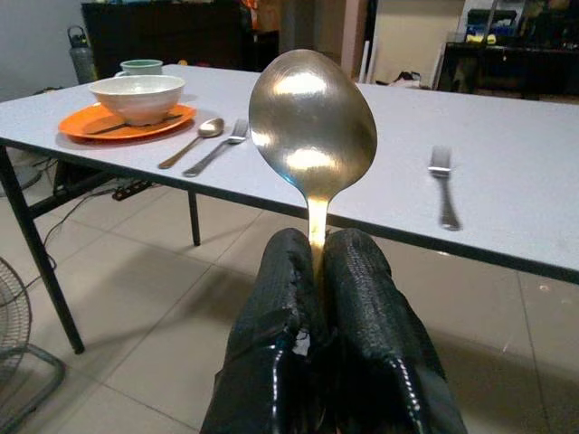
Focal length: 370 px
depth at the surface at column 327, row 202 - 4.7 in
the surface at column 286, row 57 to the metal spoon seen at column 312, row 135 straight line - 1.2 in
distance from camera to the surface at column 173, row 327 - 42.4 in
lens-to-surface at column 325, row 162 distance - 4.7 in
camera-to-surface at column 340, row 73 distance - 5.0 in
the surface at column 325, row 162 ↔ the surface at column 418, row 160 distance - 16.1 in
nearest pick (the metal spoon seen at column 312, row 135, the surface at column 418, row 160) - The metal spoon seen at column 312, row 135
depth of the surface at column 286, row 57 - 5.0 in
